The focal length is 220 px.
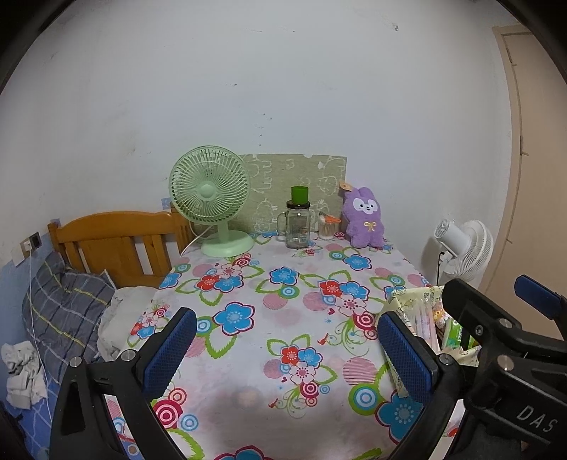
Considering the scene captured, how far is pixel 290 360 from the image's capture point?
0.32m

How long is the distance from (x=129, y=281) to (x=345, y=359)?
96.7cm

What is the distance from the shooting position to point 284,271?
1.842 ft

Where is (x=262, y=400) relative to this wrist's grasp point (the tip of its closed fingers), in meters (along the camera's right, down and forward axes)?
(-0.032, 0.180, 0.120)

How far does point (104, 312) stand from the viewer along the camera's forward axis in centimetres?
58.7

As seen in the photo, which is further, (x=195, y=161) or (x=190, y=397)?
(x=195, y=161)

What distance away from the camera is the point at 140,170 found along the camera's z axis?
649 mm

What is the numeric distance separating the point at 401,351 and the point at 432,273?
3.707ft

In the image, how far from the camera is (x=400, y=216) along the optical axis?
80.6 centimetres

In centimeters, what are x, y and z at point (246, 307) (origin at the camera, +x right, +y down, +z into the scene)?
(-8.2, 12.4, 43.6)

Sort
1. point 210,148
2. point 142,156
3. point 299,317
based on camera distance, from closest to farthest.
point 299,317
point 210,148
point 142,156

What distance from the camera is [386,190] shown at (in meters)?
0.76

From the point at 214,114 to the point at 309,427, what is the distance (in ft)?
2.72

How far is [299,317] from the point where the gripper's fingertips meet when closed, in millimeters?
299

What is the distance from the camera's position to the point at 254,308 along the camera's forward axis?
1.415 ft

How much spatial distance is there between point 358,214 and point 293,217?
21.6 cm

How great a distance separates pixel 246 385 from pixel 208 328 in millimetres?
147

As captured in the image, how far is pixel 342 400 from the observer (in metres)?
0.25

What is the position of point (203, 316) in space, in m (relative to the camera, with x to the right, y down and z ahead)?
(-0.167, 0.140, 0.403)

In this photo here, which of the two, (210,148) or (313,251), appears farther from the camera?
(313,251)

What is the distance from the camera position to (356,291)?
0.48m

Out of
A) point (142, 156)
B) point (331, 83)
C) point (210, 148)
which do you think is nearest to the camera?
point (210, 148)

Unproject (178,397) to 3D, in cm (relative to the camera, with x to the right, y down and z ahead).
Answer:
(-15.9, 22.2, 23.6)

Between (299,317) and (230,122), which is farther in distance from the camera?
(230,122)

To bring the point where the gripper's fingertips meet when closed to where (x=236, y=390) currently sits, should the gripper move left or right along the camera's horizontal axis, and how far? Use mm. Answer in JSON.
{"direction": "left", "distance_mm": 71}

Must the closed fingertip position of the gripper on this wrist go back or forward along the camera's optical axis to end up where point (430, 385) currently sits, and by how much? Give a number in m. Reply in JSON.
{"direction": "back", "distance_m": 0.078}

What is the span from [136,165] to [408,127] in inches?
41.12
